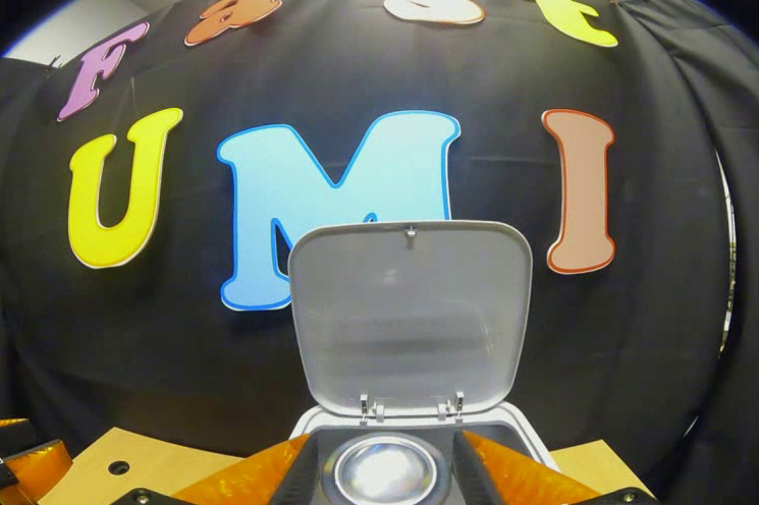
<question>What distance separates the lid near (410, 289) from the camera? (Unit: millimetres) Just the number.</question>
<answer>244</answer>
<question>I'm curious how wide the lid near (410, 289) is. (Unit: millimetres) Just the number.</question>
<answer>189</answer>
